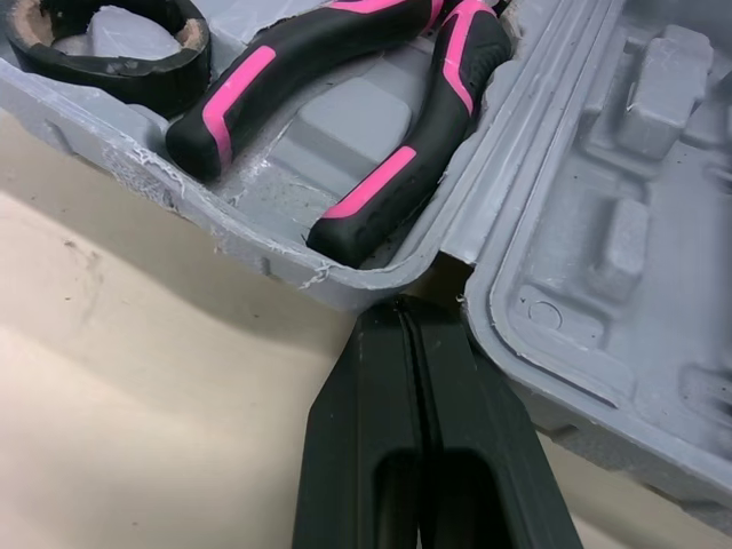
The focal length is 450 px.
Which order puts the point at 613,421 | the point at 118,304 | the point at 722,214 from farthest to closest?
1. the point at 722,214
2. the point at 118,304
3. the point at 613,421

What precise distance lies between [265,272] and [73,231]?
0.171ft

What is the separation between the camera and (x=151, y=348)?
0.096m

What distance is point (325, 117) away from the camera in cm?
11.5

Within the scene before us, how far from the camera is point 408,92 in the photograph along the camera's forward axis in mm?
126

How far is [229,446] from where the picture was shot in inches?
3.49

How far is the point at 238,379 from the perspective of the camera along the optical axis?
0.095 m

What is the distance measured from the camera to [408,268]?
8.0 centimetres

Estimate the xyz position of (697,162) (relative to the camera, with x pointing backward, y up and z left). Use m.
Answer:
(-0.134, 0.033, -0.101)

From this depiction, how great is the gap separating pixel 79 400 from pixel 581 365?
10.0 cm

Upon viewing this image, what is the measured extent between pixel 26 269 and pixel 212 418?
5.5cm

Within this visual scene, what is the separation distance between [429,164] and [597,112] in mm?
60

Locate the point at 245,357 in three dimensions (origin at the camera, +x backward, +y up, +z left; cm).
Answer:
(-9.7, -1.8, 2.5)

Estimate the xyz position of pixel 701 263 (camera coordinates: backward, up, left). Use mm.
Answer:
(-114, 2, -87)

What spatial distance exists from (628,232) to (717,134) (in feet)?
0.216

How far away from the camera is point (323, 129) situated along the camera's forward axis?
113 mm

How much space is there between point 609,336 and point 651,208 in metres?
0.045

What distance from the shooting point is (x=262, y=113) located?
0.102 meters

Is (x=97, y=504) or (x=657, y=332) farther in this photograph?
(x=657, y=332)

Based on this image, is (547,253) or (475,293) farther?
(547,253)

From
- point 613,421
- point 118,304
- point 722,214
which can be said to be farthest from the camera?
point 722,214

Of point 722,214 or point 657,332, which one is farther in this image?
point 722,214

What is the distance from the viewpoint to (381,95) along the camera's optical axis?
0.122 metres
